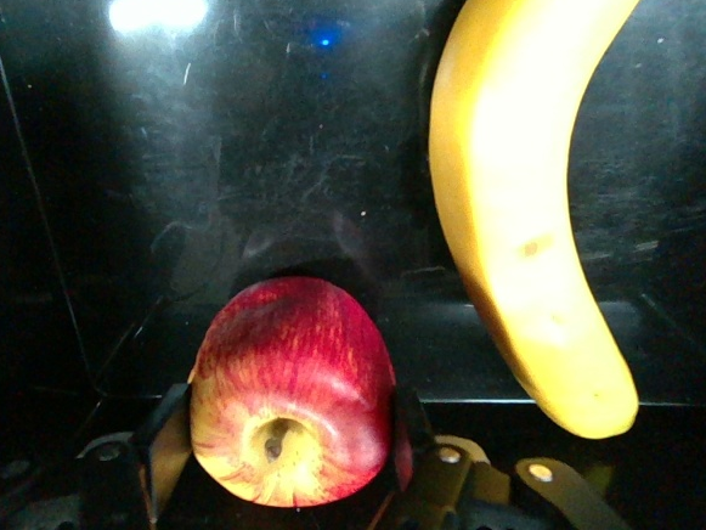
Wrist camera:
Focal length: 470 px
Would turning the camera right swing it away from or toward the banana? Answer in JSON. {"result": "toward"}
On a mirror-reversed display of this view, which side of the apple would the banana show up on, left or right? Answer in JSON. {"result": "left"}
